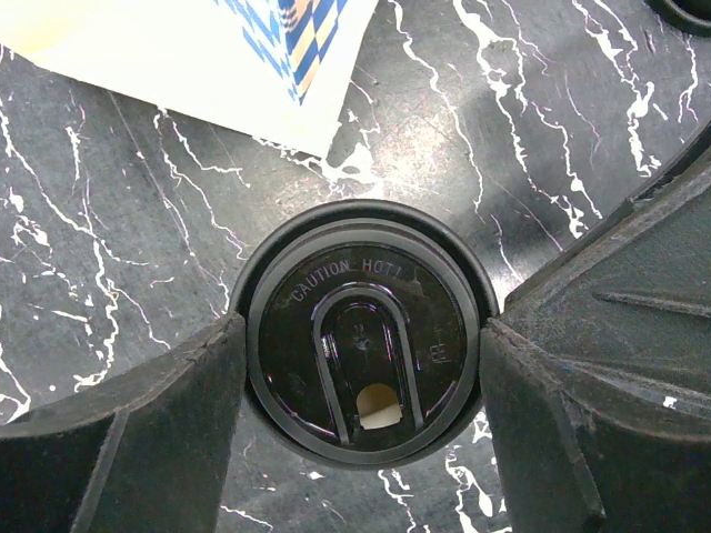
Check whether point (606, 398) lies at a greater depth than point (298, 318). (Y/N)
N
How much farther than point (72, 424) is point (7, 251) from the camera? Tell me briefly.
Point (7, 251) sits 19.2 centimetres further back.
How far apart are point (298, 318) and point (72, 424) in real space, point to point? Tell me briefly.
About 7.8 centimetres apart.
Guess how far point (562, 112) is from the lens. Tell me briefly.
It's roughly 26.4 centimetres from the lens.
